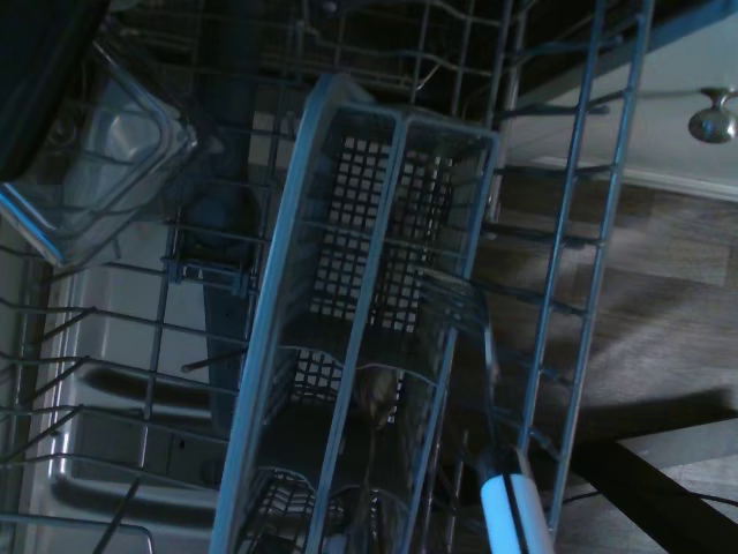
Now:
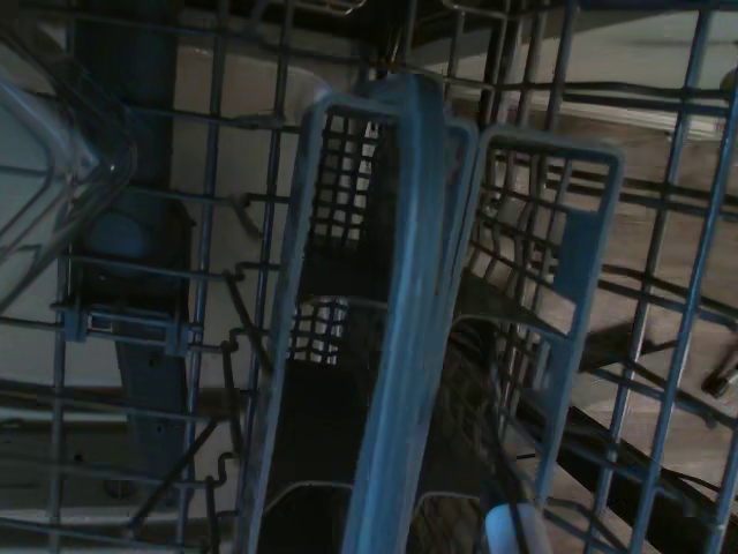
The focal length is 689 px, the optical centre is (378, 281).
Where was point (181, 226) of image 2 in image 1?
[252, 211]
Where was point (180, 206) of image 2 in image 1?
[252, 197]
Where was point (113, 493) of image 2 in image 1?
[205, 478]
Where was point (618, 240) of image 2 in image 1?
[695, 308]
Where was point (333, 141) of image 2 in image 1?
[362, 155]
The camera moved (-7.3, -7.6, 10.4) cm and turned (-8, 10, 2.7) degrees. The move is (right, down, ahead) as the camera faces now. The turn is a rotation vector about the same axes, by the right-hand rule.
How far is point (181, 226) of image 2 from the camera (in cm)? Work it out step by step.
In image 1: (252, 211)
Lens distortion: small
With the camera's turn undone = (252, 211) rotated by (8, -10, -2.7) degrees = (111, 115)
Disparity in y = 115 - 226 = -111 px
Pixels from centre = 115 - 281 = -166 px
Depth = (focal length * move down - pixels from centre * move ahead) / disparity = (689 * (-7.6) - (-166) * 10.4) / (-111) = (-5236.4 - (-1726.4)) / (-111) = -3510 / (-111) = 31.6 cm
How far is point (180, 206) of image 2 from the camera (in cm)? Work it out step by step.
In image 1: (252, 197)
Lens distortion: small
With the camera's turn undone = (252, 197) rotated by (8, -10, -2.7) degrees = (110, 99)
Disparity in y = 99 - 206 = -107 px
Pixels from centre = 99 - 281 = -182 px
Depth = (focal length * move down - pixels from centre * move ahead) / disparity = (689 * (-7.6) - (-182) * 10.4) / (-107) = (-5236.4 - (-1892.8)) / (-107) = -3343.6 / (-107) = 31.2 cm
